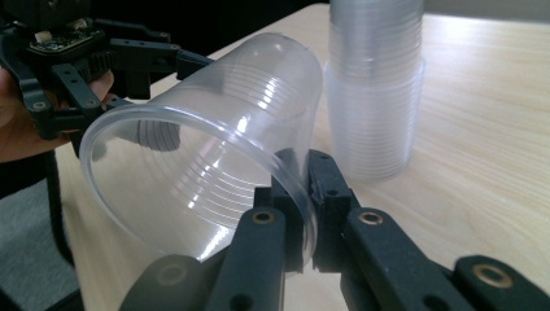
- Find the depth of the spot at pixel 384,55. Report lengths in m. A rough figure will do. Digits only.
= 0.17
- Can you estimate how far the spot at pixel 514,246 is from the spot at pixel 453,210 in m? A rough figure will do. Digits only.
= 0.04
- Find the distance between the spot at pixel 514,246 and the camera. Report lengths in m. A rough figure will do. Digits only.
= 0.18
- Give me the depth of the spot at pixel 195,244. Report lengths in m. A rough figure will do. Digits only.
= 0.16
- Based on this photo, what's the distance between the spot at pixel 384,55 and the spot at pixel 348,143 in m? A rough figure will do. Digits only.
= 0.08
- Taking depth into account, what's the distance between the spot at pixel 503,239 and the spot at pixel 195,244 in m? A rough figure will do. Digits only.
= 0.20
